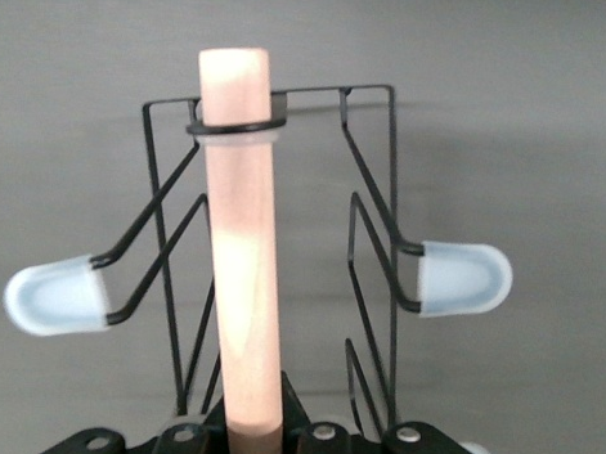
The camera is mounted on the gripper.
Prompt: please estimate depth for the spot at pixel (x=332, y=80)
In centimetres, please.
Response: 35.2 centimetres from the camera.

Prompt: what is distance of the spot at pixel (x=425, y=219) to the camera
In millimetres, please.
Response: Somewhere near 383 millimetres.

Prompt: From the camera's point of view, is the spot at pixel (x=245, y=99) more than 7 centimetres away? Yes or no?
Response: Yes

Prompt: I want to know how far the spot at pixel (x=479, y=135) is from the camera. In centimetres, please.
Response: The spot at pixel (x=479, y=135) sits about 36.4 centimetres away.

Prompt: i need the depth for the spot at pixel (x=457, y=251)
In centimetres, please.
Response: About 13.5 centimetres from the camera.

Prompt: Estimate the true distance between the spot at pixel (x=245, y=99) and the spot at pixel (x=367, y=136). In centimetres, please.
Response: Roughly 27.3 centimetres.

